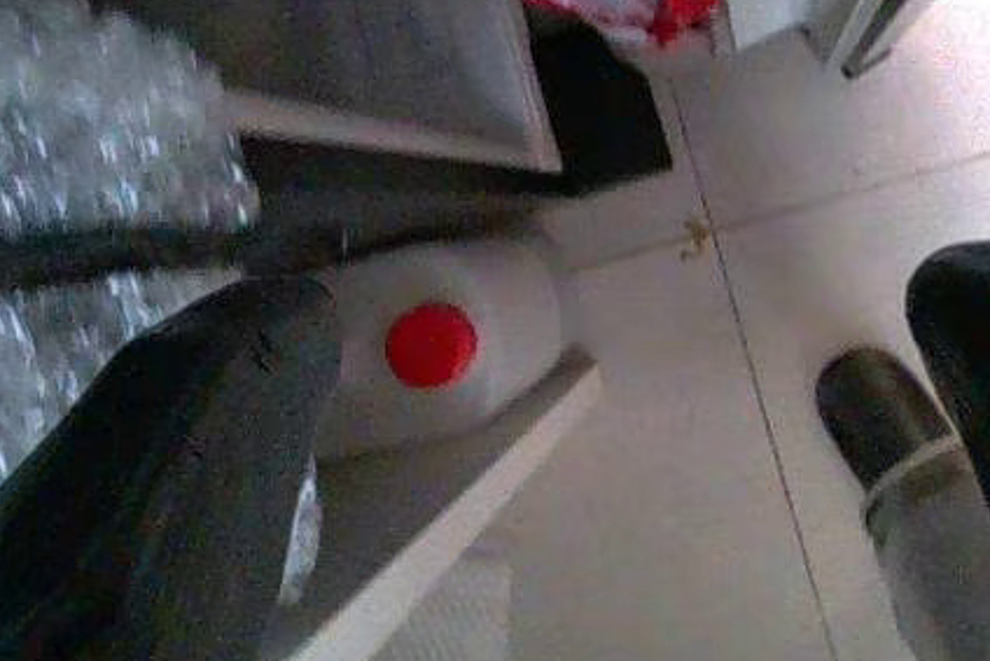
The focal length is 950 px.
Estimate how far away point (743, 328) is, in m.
0.681
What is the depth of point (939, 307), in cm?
10.1
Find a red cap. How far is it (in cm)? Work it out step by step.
Pixel: (433, 346)
Edges: (386, 345), (477, 345)
Span in the image = 477 - 386 = 91 px
Actual span ≈ 4.8 cm
Distance = focal length × actual span / span in the image = 950 × 4.8 / 91 = 50.1 cm
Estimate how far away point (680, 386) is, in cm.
68.6
